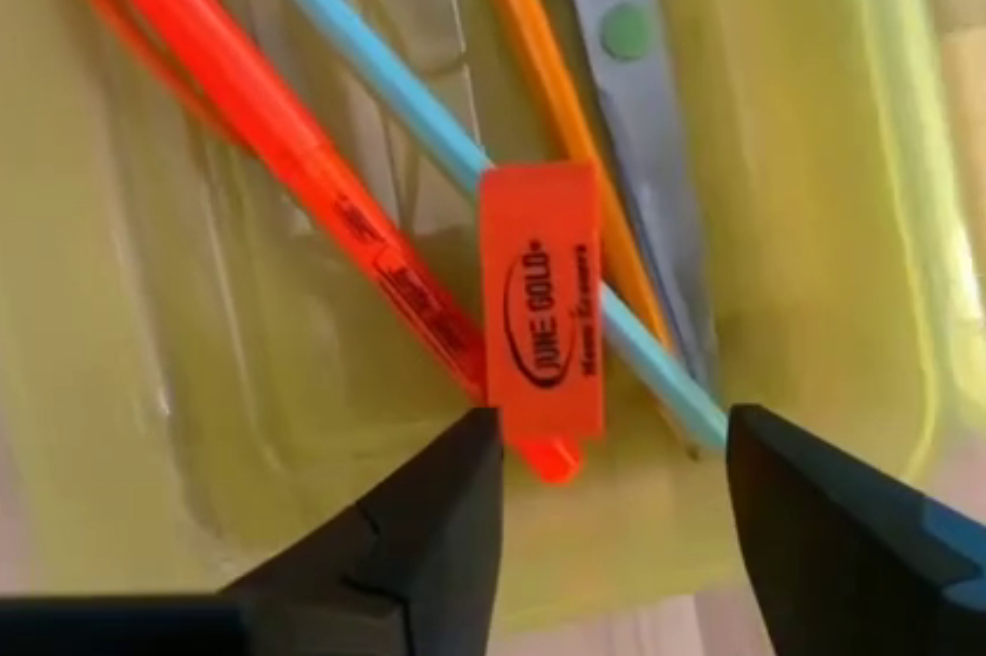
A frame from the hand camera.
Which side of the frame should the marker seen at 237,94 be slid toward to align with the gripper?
right
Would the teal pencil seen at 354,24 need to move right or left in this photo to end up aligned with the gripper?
right
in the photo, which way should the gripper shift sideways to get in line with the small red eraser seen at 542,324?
left
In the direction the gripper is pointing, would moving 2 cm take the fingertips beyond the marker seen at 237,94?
No.
